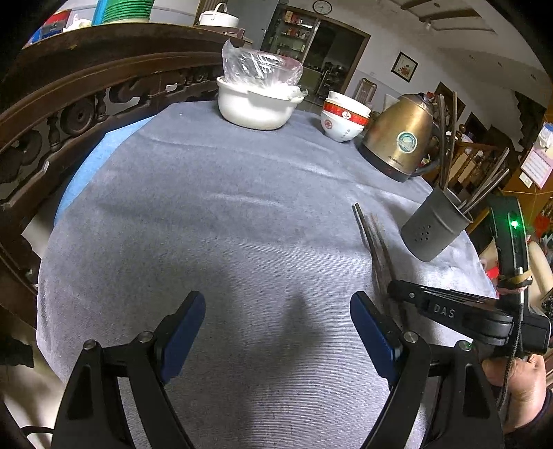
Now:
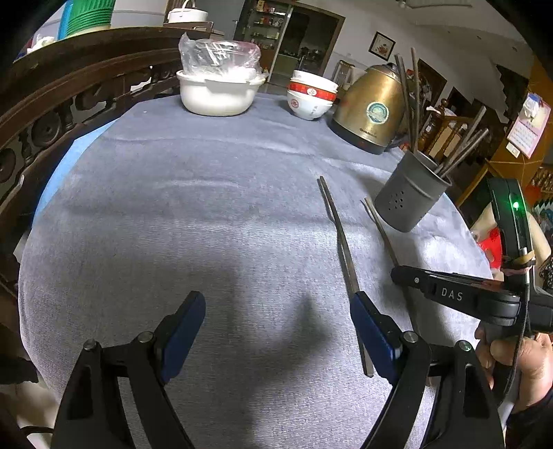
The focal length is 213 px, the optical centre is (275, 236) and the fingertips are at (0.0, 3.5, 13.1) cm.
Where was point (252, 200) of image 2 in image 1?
[297, 222]
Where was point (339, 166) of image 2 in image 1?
[370, 193]
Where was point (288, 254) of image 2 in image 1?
[331, 279]
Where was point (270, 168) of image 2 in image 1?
[311, 190]
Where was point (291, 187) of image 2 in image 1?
[331, 212]
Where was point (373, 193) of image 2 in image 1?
[400, 222]
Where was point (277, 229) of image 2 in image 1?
[322, 254]
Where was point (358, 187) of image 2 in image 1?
[387, 215]
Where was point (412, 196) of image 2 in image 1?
[438, 230]
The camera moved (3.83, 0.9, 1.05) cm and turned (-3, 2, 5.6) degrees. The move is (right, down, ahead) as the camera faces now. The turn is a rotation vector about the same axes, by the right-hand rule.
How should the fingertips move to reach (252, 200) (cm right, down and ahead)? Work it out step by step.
Match in image 1: (297, 222)
Lens distortion: small
Corrected for the turn = (297, 222) rotated by (3, -2, -5.6) degrees = (288, 209)
Disparity in x = 288 - 252 = 36 px
Pixels from centre = 288 - 275 = 13 px
Depth = (focal length × move right - pixels from centre × move ahead) / disparity = (213 × 3.83 - 13 × 1.05) / 36 = (815.79 - 13.65) / 36 = 802.14 / 36 = 22.3 cm
Right of the camera ≈ -2.5 cm
Down from the camera ≈ -3.9 cm
Offset = (right, down, depth) - fingertips = (-2.5, -3.9, 22.3) - (0.0, 3.5, 13.1) = (-2.5, -7.4, 9.2) cm
Between the fingers? no
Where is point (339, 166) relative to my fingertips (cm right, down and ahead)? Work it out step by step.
Match in image 1: (370, 193)
Lens distortion: too large to triangulate
Depth by eye ≈ 32.6 cm
Right of the camera ≈ 10.5 cm
Down from the camera ≈ -11.7 cm
Offset = (right, down, depth) - fingertips = (10.5, -11.7, 32.6) - (0.0, 3.5, 13.1) = (10.5, -15.2, 19.5) cm
Between the fingers? no
